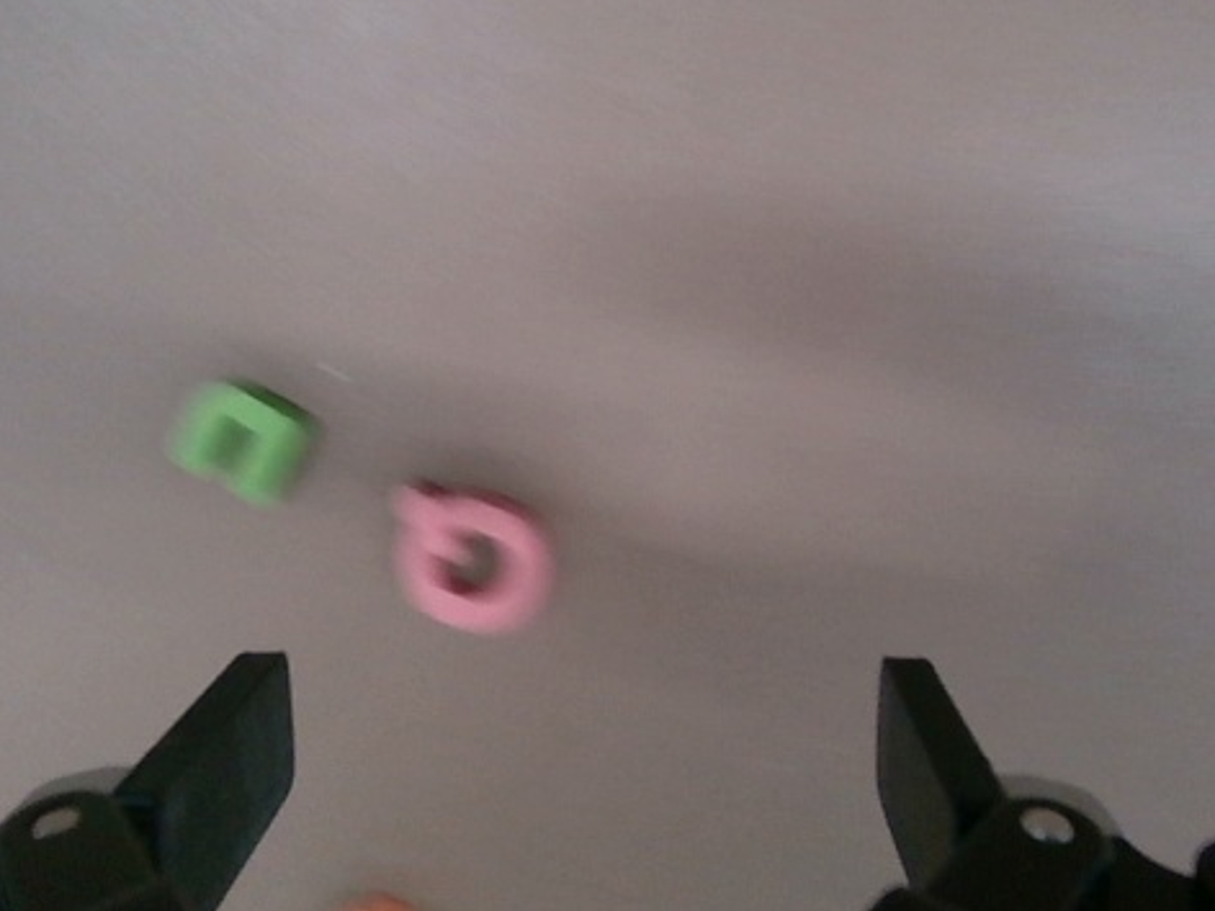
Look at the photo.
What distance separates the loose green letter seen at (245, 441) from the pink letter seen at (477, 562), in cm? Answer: That's roughly 6.2 centimeters.
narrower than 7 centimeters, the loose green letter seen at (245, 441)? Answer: yes
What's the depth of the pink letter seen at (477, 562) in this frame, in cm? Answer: 24.2 centimeters from the camera.
